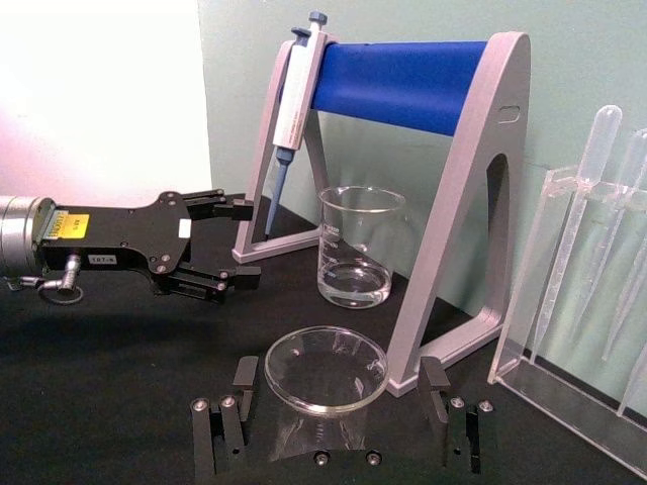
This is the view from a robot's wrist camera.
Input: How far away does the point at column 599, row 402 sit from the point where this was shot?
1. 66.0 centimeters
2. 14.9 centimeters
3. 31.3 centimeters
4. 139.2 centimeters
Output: 3
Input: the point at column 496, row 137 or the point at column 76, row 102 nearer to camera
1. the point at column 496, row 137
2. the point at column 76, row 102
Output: 1
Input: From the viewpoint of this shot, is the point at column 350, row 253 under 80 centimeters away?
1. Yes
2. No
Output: 1
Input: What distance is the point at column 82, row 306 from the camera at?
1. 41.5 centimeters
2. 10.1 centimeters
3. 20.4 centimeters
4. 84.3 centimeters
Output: 1
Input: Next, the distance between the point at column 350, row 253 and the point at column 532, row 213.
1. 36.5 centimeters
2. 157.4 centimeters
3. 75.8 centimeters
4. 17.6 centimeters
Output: 4
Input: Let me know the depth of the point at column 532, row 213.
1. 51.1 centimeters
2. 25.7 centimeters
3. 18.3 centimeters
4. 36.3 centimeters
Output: 4
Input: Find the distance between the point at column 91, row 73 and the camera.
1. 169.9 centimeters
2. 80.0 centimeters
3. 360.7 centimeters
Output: 2
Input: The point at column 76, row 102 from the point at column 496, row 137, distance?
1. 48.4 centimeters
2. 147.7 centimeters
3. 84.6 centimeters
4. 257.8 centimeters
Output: 3
